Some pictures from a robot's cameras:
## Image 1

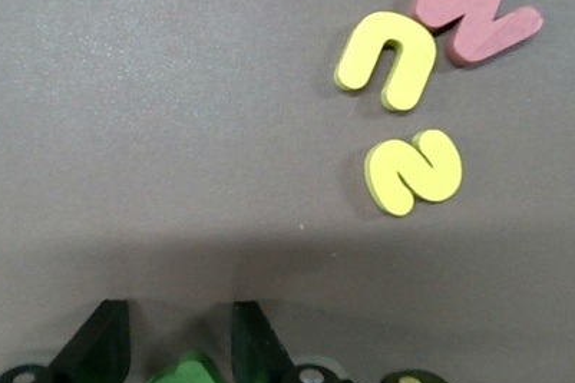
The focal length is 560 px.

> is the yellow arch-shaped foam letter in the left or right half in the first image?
right
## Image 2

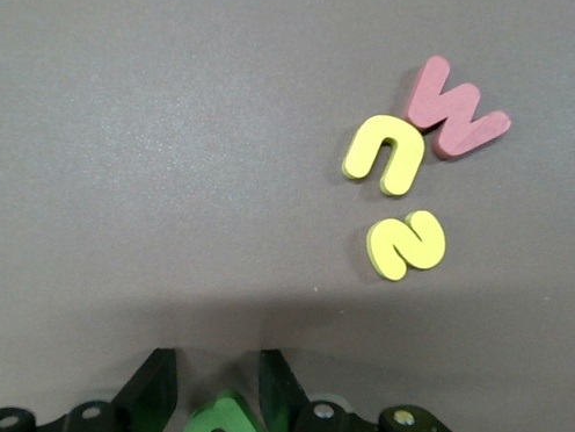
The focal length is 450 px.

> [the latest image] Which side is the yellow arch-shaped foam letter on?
right
